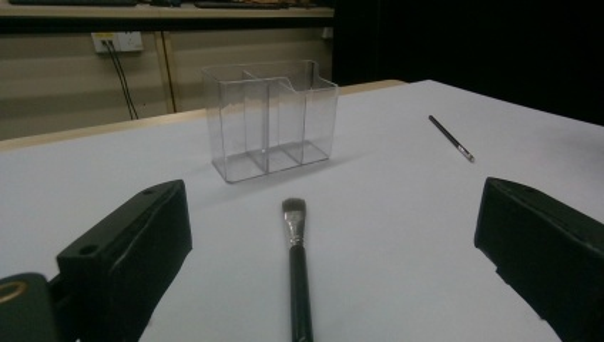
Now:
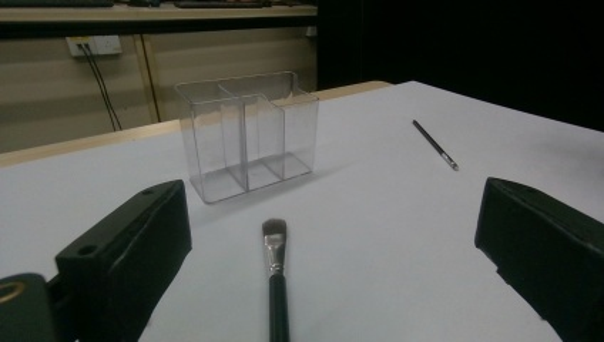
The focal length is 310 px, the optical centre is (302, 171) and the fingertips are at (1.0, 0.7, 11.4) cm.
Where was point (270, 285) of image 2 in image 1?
[290, 255]
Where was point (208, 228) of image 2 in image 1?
[229, 205]
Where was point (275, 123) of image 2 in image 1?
[296, 113]
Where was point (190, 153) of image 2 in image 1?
[214, 134]
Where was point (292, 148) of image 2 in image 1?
[311, 137]
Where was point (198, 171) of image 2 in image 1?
[222, 152]
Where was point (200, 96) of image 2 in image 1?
[226, 77]
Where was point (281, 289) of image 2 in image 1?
[301, 259]
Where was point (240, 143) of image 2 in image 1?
[262, 128]
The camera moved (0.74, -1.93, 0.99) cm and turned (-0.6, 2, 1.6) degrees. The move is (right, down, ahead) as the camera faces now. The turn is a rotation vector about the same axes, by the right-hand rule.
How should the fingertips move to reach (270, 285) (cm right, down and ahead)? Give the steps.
Same point in image 1: (290, 255)
Lens distortion: small
Without the rotation = (290, 255) rotated by (0.6, -2, -1.6) degrees = (281, 252)
Parallax in y = 252 - 285 = -33 px
Pixels from centre = 252 - 171 = 81 px
Depth = (focal length · move down - pixels from centre · move ahead) / parallax = (310 · (-1.93) - 81 · 0.99) / (-33) = (-598.3 - 80.19) / (-33) = -678.49 / (-33) = 20.6 cm
Right of the camera = (x - centre x) · depth / focal length = (270 - 302) · 20.6 / 310 = -2.1 cm
Down from the camera = (y - centre y) · depth / focal length = (285 - 171) · 20.6 / 310 = 7.6 cm
Offset = (right, down, depth) - fingertips = (-2.1, 7.6, 20.6) - (1.0, 0.7, 11.4) = (-3.1, 6.9, 9.2) cm
Would closing now pinch that exact spot? no
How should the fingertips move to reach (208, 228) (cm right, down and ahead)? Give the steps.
Same point in image 1: (229, 205)
Lens distortion: small
Without the rotation = (229, 205) rotated by (0.6, -2, -1.6) degrees = (219, 204)
Parallax in y = 204 - 228 = -24 px
Pixels from centre = 204 - 171 = 33 px
Depth = (focal length · move down - pixels from centre · move ahead) / parallax = (310 · (-1.93) - 33 · 0.99) / (-24) = (-598.3 - 32.67) / (-24) = -630.97 / (-24) = 26.3 cm
Right of the camera = (x - centre x) · depth / focal length = (208 - 302) · 26.3 / 310 = -8.0 cm
Down from the camera = (y - centre y) · depth / focal length = (228 - 171) · 26.3 / 310 = 4.8 cm
Offset = (right, down, depth) - fingertips = (-8.0, 4.8, 26.3) - (1.0, 0.7, 11.4) = (-9.0, 4.1, 14.9) cm
Would closing now pinch that exact spot? no
